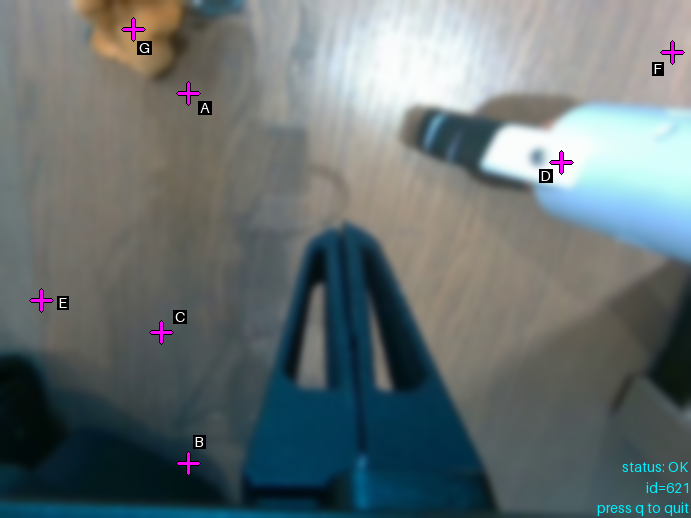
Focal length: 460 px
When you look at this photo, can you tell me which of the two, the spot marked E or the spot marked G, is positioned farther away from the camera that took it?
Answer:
The spot marked E.
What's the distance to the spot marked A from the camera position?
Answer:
37.3 cm.
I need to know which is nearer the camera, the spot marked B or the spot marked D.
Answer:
The spot marked D.
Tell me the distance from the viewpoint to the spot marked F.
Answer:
39.4 cm.
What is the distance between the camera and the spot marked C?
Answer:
45.2 cm.
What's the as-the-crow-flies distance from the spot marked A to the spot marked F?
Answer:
39.6 cm.
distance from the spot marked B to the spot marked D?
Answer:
48.2 cm.
